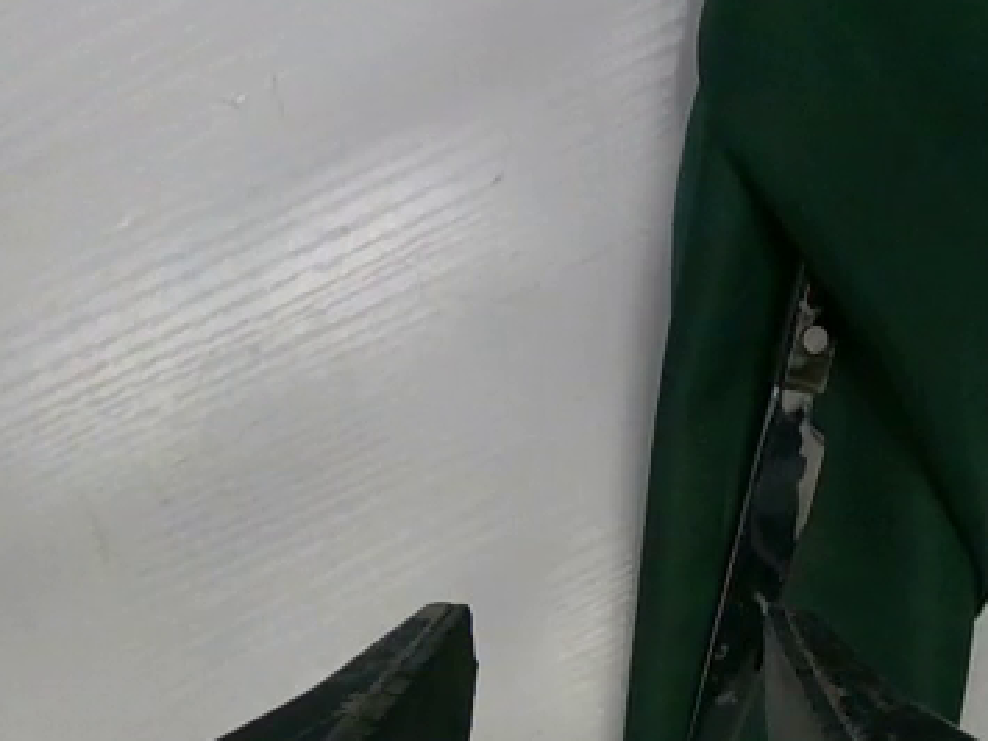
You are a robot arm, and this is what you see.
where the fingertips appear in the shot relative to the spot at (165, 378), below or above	below
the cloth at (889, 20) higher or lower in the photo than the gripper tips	higher
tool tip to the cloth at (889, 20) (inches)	6
